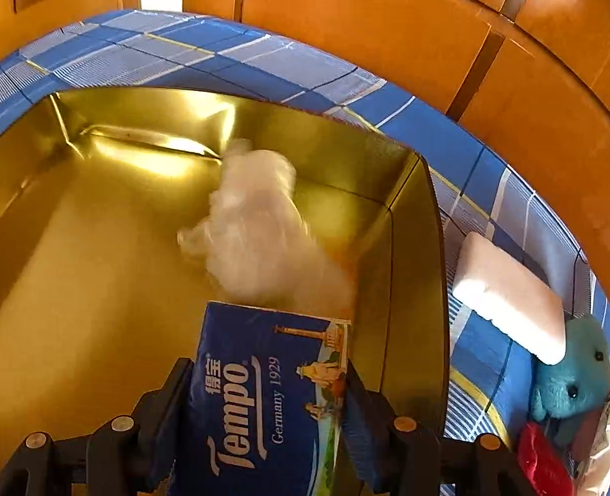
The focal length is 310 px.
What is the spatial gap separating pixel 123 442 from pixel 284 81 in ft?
1.050

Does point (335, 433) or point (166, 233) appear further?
point (166, 233)

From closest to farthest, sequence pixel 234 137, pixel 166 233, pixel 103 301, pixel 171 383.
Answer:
1. pixel 171 383
2. pixel 103 301
3. pixel 166 233
4. pixel 234 137

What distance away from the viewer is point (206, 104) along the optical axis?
0.173m

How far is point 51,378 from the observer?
103mm

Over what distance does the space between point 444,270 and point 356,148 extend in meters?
0.096

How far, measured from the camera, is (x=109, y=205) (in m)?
0.164

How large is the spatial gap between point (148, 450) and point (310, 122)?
17.7 centimetres

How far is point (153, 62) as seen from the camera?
0.924ft

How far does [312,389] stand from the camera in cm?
9.3

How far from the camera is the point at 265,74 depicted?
289 mm

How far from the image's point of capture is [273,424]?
0.085 m

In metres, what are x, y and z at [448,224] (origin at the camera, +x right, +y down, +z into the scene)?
(0.109, -0.020, 0.214)

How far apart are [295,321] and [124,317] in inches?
3.56

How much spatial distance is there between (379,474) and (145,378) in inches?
4.35

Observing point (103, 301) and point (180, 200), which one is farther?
point (180, 200)

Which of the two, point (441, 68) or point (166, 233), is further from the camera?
point (441, 68)

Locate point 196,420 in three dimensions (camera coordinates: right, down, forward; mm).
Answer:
(-33, 54, 82)

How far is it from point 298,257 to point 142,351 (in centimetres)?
8.7

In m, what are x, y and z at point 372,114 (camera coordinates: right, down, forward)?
(0.068, -0.130, 0.276)

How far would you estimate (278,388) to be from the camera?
0.300 ft

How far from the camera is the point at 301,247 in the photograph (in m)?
0.134

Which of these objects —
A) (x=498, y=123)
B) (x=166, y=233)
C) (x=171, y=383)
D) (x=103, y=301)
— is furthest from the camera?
(x=498, y=123)
